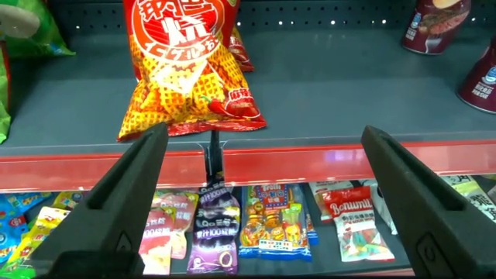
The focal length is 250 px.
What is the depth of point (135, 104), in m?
0.251
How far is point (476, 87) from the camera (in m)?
0.306
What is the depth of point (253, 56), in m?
0.405
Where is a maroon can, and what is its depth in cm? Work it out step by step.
Location: (439, 15)
Edge pixels: (413, 14), (456, 31)
Apparent size = √((456 − 413)² + (31 − 14)²) = 46 px
True size ≈ 6.5 cm
Distance = focal length × true size ÷ apparent size = 250 × 6.5 ÷ 46 = 35.3 cm
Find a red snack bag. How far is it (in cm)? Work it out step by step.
Location: (349, 201)
Edge pixels: (346, 189), (368, 259)
Apparent size = √((368 − 346)² + (259 − 189)²) = 73 px
True size ≈ 17.1 cm
Distance = focal length × true size ÷ apparent size = 250 × 17.1 ÷ 73 = 58.6 cm
